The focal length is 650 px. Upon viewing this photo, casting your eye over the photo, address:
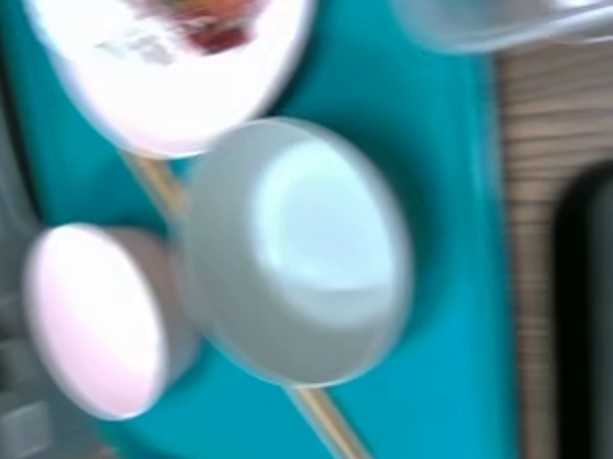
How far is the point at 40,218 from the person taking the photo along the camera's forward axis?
43.7 centimetres

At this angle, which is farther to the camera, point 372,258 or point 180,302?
point 180,302

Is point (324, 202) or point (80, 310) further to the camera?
point (80, 310)

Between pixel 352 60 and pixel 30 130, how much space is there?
0.792 ft

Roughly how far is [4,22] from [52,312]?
0.617 ft

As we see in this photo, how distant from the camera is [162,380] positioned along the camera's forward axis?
359mm

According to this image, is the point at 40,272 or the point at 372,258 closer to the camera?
the point at 372,258

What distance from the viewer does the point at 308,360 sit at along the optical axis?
0.304 m

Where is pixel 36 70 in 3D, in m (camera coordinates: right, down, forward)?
(-0.175, -0.102, 0.421)

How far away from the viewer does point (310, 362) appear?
302 millimetres

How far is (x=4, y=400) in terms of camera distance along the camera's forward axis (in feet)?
1.345

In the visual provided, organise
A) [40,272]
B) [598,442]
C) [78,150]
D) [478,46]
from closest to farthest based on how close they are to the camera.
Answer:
1. [478,46]
2. [598,442]
3. [40,272]
4. [78,150]

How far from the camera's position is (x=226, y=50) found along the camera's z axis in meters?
0.329

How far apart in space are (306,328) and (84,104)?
0.607 ft

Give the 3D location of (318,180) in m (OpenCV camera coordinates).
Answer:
(0.005, -0.023, 0.313)

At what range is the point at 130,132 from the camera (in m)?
0.362

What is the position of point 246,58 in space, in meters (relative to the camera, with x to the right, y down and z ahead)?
(-0.029, -0.082, 0.321)

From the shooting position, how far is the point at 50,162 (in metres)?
0.432

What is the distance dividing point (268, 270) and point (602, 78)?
17.4 cm

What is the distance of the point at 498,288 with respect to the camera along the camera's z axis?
274mm

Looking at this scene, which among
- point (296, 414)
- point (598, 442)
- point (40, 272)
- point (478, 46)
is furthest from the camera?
point (40, 272)

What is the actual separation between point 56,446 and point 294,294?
232 millimetres

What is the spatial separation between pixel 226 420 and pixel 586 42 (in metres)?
0.286
